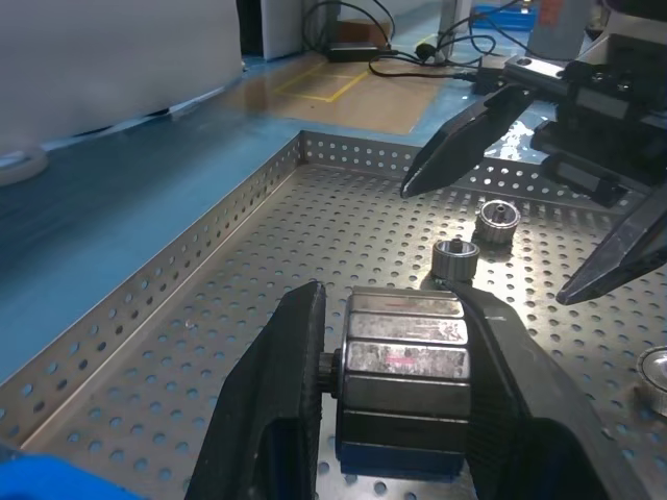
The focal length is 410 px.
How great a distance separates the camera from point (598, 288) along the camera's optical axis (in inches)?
4.91

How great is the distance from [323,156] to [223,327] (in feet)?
0.908

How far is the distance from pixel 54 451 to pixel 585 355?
1.014 feet

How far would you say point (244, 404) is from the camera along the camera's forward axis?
0.206 feet

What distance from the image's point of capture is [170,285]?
311mm

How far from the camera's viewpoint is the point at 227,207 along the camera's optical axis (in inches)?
14.89

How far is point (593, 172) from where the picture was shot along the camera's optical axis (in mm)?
170

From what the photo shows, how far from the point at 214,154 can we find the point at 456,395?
1.651 feet

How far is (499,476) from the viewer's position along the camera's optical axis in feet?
0.213

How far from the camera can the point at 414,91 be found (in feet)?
2.436

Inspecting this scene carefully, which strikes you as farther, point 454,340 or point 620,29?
point 620,29

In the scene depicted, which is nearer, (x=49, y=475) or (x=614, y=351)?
(x=49, y=475)

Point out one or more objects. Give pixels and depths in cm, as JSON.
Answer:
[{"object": "ribbed metal roller", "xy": [404, 348], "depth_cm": 7.8}]

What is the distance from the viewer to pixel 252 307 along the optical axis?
300 mm

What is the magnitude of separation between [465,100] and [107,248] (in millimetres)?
609

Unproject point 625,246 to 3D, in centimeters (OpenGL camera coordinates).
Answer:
(8.9, 0.3, -12.1)

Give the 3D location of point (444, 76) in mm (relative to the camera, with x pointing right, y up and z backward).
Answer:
(227, 362, -816)

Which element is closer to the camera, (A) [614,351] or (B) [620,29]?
(B) [620,29]
